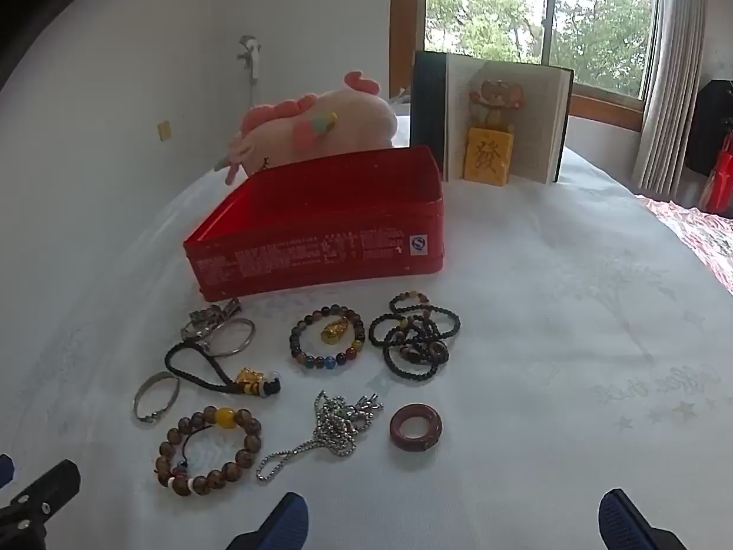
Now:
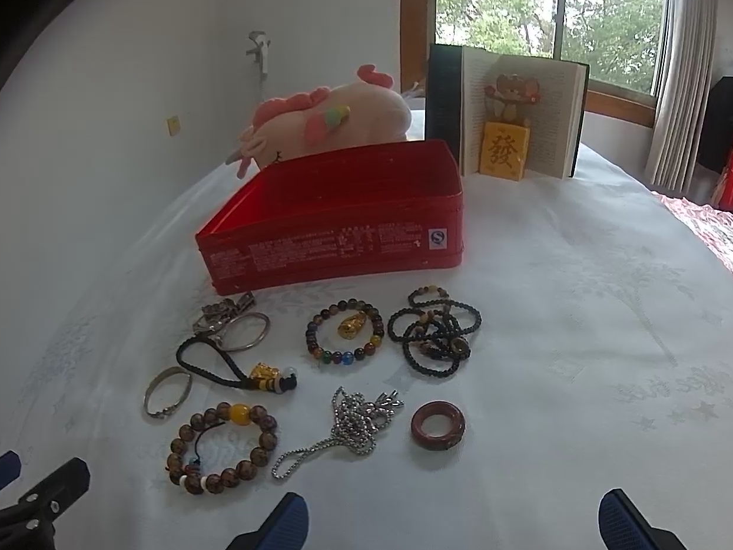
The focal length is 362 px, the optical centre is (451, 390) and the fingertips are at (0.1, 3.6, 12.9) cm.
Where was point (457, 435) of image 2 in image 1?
[434, 437]
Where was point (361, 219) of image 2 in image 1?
[343, 226]
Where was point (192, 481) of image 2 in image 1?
[180, 483]
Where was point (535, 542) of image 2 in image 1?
[516, 544]
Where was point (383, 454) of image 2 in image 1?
[363, 455]
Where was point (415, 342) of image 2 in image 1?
[395, 346]
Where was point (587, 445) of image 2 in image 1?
[566, 447]
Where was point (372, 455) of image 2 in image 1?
[352, 457]
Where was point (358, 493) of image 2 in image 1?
[340, 494]
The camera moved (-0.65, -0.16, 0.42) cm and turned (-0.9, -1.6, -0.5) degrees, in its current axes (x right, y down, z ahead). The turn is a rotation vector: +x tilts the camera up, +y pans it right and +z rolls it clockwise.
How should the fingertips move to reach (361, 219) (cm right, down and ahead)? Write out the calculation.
Match in image 1: (343, 226)
Lens distortion: too large to triangulate
Depth ≈ 26.2 cm
Right of the camera ≈ -7.3 cm
Down from the camera ≈ -13.7 cm
From the fingertips = (right, down, depth) - fingertips = (-7.3, -13.7, 26.2) - (0.1, 3.6, 12.9) = (-7.4, -17.3, 13.3) cm
Between the fingers? no
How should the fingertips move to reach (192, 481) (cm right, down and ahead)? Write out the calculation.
Match in image 1: (180, 483)
Lens distortion: too large to triangulate
Depth ≈ 16.7 cm
Right of the camera ≈ -15.1 cm
Down from the camera ≈ 5.3 cm
From the fingertips = (right, down, depth) - fingertips = (-15.1, 5.3, 16.7) - (0.1, 3.6, 12.9) = (-15.2, 1.7, 3.8) cm
Between the fingers? no
